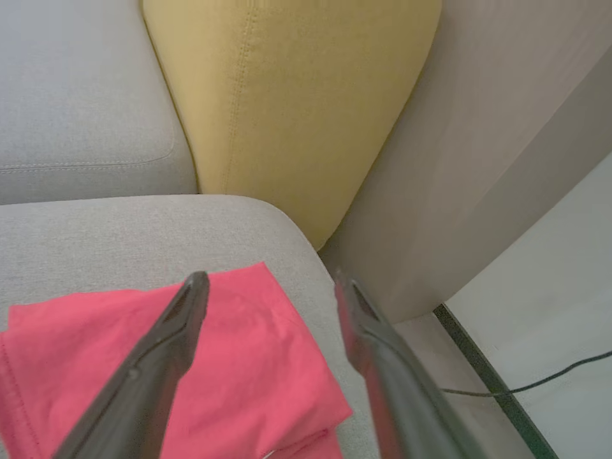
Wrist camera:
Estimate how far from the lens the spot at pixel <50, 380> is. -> 6.1in
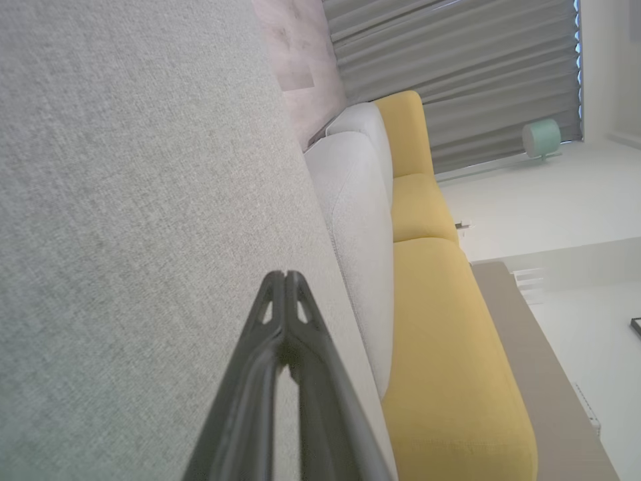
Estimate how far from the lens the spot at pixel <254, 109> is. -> 11.8in
